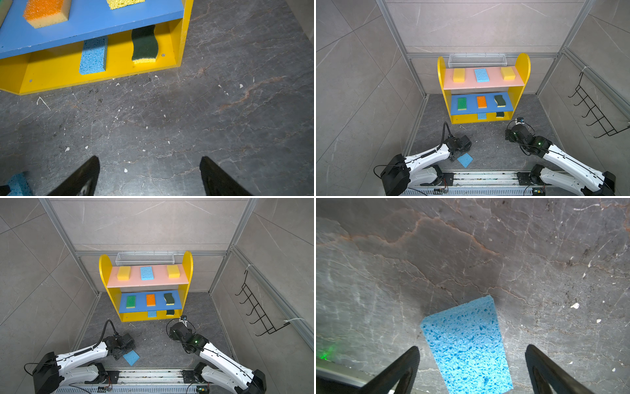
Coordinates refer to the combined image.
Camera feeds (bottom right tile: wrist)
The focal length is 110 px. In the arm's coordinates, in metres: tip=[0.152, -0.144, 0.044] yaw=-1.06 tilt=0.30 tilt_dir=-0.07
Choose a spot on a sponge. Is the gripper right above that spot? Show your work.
Sponge: at (467, 343)
Spot straight below the gripper: (468, 337)
Error right in the image ~ 0.000 m
Error up in the image ~ -0.007 m
Image right, in the arm's axes = (cos(yaw), sin(yaw)) = (cos(-1.06), sin(-1.06)) = (0.489, -0.872)
Image up, in the arm's axes = (-sin(yaw), cos(yaw)) = (0.872, 0.489)
Move = error right * image right + error up * image up = 0.000 * (0.489, -0.872) + (-0.007) * (0.872, 0.489) = (-0.006, -0.003) m
New position = tip + move = (0.152, -0.144) + (-0.006, -0.003) = (0.146, -0.147) m
Length of the move = sqrt((-0.006)**2 + (-0.003)**2) = 0.007 m
Lined up (within 0.02 m)? 0.007 < 0.02, so yes
